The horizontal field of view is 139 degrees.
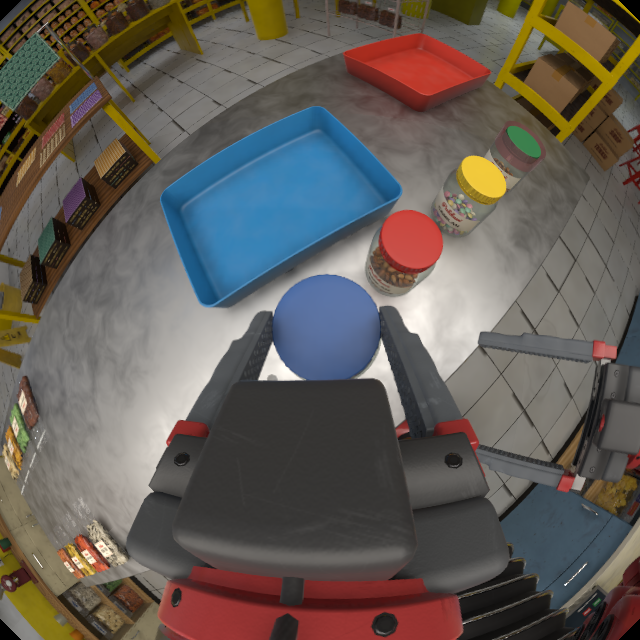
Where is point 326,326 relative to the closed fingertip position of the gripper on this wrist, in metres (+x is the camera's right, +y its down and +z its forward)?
(0.000, 0.004, -0.009)

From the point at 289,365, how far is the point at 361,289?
6.4cm

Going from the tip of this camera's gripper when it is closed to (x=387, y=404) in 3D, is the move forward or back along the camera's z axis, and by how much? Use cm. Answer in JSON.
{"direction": "back", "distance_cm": 12.5}

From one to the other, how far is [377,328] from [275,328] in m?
0.063

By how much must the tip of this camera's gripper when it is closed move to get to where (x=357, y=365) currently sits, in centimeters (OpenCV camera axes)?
(1.8, 2.7, -1.4)

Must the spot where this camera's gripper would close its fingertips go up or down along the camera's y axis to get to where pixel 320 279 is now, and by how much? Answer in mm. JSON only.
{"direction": "up", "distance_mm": 25}

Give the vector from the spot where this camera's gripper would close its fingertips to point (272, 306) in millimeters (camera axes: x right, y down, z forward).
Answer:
(-73, -20, 209)

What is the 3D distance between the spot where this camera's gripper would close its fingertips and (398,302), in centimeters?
22.6

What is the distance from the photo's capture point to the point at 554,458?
1017 mm

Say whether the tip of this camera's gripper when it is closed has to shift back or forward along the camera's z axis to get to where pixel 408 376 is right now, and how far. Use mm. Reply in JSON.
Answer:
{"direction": "back", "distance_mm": 70}

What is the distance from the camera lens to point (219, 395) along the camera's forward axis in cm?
9.3

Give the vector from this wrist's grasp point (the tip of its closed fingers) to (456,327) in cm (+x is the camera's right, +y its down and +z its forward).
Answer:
(19.8, 1.1, 18.6)

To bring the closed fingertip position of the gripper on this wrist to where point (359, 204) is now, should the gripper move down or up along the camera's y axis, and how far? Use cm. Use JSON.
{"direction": "up", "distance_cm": 18.0}

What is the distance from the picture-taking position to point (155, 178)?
0.429 metres

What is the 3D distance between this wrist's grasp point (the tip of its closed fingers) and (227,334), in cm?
25.4

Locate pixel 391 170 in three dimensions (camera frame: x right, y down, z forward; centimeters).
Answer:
(12.2, -25.5, 39.0)

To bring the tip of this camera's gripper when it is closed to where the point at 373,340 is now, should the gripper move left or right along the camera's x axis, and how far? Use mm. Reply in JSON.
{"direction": "right", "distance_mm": 28}

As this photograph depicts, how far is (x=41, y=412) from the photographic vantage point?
0.398 metres

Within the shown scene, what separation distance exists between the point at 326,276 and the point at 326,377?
62mm

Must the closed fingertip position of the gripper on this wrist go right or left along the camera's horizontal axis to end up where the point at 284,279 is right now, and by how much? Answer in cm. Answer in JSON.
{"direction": "left", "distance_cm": 5.6}
